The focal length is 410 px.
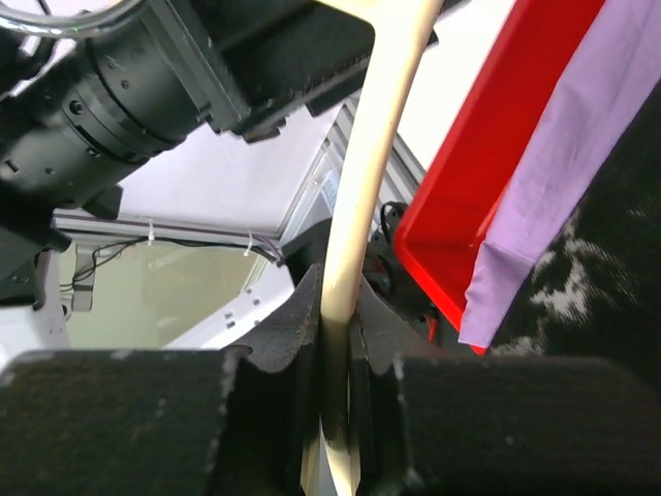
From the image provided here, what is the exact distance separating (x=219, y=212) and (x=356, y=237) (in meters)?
0.587

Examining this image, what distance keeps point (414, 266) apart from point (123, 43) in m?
0.250

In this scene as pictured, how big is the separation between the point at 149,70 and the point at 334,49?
86 millimetres

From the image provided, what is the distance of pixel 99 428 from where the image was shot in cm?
3.2

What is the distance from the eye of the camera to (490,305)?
27.1 cm

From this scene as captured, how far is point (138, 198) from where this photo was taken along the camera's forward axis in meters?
0.583

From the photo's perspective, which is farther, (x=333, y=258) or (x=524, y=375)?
(x=333, y=258)

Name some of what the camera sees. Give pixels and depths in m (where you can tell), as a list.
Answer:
- lavender trousers (578, 155): 0.246 m
- cream hanger (377, 134)
- tray (485, 155): 0.305 m
- black speckled trousers (609, 289)

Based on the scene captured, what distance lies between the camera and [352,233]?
84mm

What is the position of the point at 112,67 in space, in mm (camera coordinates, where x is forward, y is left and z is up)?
(171, 94, 77)

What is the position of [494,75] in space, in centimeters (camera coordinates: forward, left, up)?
(27.1, -10.9, 11.6)

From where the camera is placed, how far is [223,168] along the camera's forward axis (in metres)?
0.586

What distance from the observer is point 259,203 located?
2.119ft

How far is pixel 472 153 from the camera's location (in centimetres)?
30.4

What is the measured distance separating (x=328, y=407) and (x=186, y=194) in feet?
1.844

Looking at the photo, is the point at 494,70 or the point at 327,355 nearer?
the point at 327,355

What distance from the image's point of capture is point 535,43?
260mm

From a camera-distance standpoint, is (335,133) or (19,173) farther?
(335,133)
